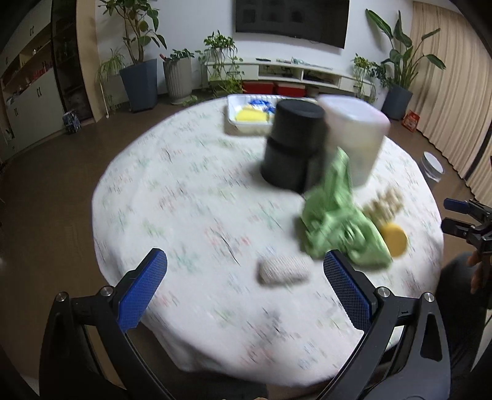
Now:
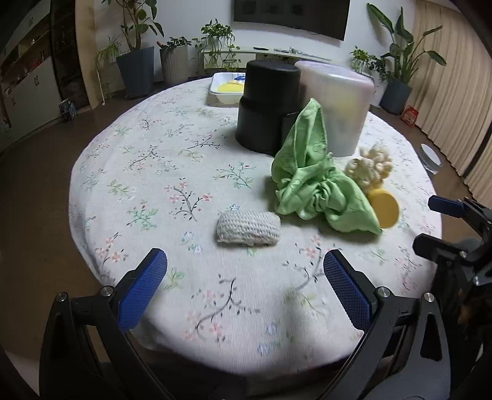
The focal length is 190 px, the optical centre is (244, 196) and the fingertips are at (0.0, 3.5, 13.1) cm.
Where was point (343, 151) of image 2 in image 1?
[357, 182]
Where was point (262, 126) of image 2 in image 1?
[289, 166]
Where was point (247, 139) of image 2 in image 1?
[273, 177]
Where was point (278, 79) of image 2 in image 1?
[305, 124]
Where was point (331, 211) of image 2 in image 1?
[353, 250]
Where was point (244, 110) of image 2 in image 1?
[271, 150]
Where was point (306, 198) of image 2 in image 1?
[334, 242]
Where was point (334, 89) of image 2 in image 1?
[355, 131]
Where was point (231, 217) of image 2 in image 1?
[275, 264]
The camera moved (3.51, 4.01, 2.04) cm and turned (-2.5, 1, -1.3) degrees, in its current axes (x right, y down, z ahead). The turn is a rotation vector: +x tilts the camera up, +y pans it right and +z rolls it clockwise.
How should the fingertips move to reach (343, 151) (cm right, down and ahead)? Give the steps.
In image 1: (357, 182)
Lens distortion: too large to triangulate
Depth ≈ 25.8 cm
Right of the camera ≈ 15.1 cm
Down from the camera ≈ -6.9 cm
From the fingertips = (right, down, depth) − fingertips = (15.1, -6.9, 25.8) − (0.0, 3.5, 13.1) = (15.1, -10.4, 12.7) cm
Would the fingertips close on that exact spot? no
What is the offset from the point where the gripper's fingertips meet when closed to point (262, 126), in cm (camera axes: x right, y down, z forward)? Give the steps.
In image 1: (289, 166)
Lens distortion: too large to triangulate
Depth ≈ 22.7 cm
Right of the camera ≈ 2.2 cm
Down from the camera ≈ -8.9 cm
From the fingertips = (right, down, depth) − fingertips = (2.2, -8.9, 22.7) − (0.0, 3.5, 13.1) = (2.2, -12.4, 9.6) cm
Would the fingertips close on that exact spot? no
